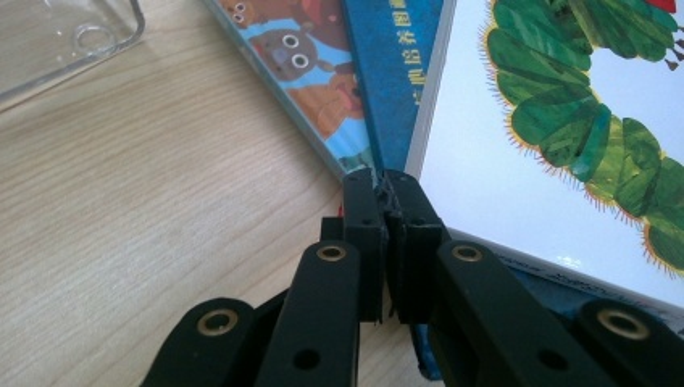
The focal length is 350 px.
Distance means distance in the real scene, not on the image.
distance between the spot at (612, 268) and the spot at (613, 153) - 3.9 centimetres.
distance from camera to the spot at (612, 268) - 9.7 centimetres.
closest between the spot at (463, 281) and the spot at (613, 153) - The spot at (463, 281).
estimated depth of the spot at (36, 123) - 12.8 centimetres.
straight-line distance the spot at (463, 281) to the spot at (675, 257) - 8.4 centimetres.
